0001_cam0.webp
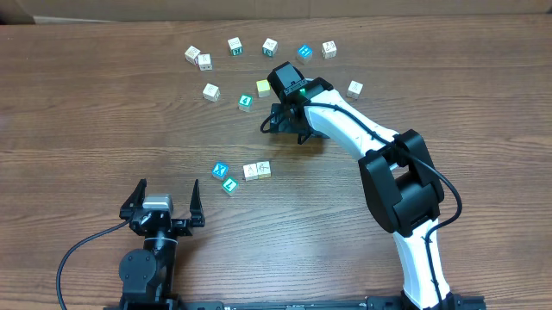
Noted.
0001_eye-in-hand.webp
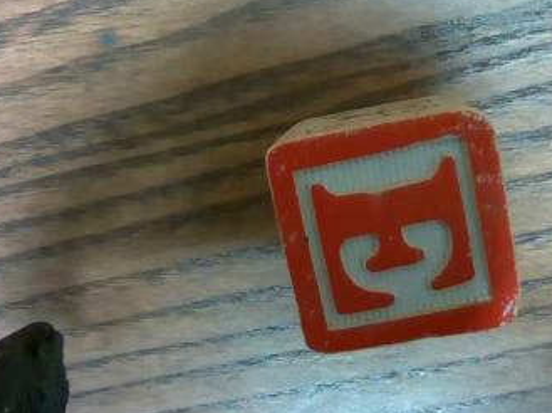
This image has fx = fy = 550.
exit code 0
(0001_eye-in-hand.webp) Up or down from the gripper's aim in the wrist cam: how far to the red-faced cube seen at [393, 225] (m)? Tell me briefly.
0.033 m up in the tool frame.
